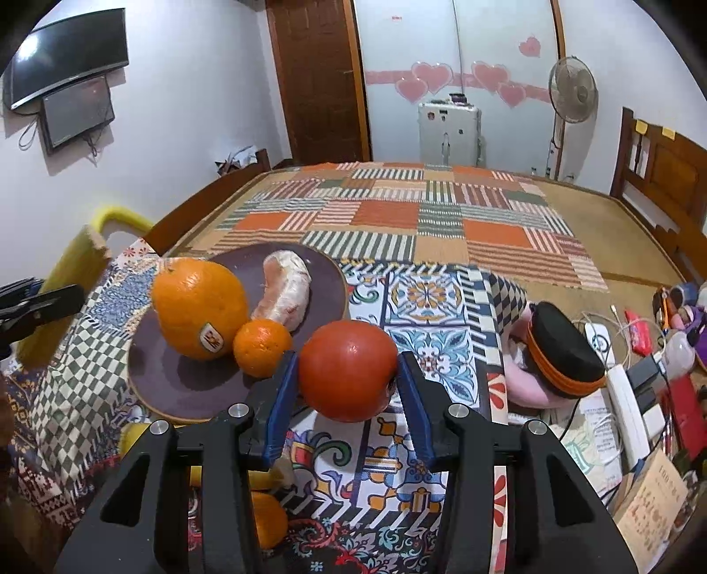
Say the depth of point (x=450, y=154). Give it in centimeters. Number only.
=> 139.4
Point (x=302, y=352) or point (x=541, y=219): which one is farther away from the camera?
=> point (x=541, y=219)
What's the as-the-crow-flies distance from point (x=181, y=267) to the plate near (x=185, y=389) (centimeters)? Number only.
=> 8.3
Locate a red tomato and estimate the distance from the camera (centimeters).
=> (x=349, y=371), 10.4 centimeters
